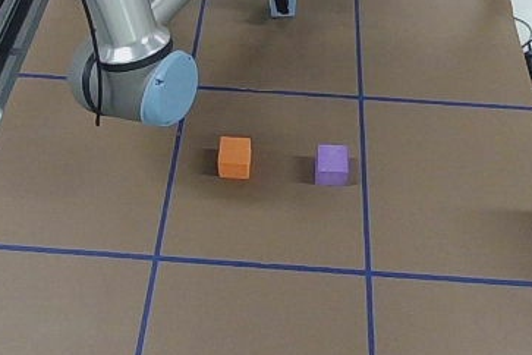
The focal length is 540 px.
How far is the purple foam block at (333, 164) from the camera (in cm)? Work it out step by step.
True span ≈ 8.7 cm
Opposite edges: (333, 143), (333, 185)
Span in the image = 185 - 143 = 42 px
Distance from the camera = focal length × true span / span in the image = 540 × 8.7 / 42 = 111.9 cm
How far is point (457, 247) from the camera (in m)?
1.03
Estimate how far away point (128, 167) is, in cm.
112.6
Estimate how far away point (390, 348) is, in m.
0.93
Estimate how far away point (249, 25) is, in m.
1.35
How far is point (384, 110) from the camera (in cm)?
121.7
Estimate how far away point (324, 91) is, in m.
1.24
